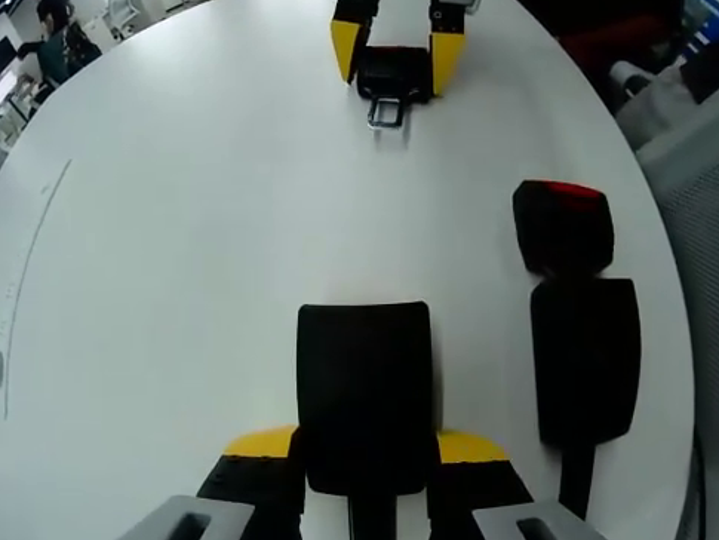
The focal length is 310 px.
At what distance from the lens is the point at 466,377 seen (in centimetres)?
12.9

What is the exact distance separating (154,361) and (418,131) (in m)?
0.21

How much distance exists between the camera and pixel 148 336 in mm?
147

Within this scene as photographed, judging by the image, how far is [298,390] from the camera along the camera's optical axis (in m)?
0.10

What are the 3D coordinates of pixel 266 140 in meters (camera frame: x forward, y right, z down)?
(0.190, -0.062, -0.086)

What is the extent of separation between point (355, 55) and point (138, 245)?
0.640 ft

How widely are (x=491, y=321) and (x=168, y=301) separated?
0.563 ft

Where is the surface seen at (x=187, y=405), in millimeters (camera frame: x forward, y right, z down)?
(133, -88, 69)

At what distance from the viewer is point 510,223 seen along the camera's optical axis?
6.09 inches

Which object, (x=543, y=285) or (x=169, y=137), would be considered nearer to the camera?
(x=543, y=285)

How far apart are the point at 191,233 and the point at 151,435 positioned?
0.12 metres

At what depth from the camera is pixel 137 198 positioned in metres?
0.19

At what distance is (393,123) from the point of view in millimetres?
181

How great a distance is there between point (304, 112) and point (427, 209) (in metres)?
0.11

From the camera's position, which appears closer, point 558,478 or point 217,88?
point 558,478

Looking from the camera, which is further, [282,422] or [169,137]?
[169,137]

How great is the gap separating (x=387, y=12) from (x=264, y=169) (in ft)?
0.83

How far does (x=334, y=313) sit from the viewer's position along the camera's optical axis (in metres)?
0.11

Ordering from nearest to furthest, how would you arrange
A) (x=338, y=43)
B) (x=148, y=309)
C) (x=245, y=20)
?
(x=148, y=309)
(x=338, y=43)
(x=245, y=20)

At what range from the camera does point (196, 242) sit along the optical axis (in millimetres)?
166

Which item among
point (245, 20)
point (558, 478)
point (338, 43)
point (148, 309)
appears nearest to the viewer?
point (558, 478)

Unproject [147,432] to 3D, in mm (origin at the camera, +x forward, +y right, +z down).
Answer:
(127, -118, 89)

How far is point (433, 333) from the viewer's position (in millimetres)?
138
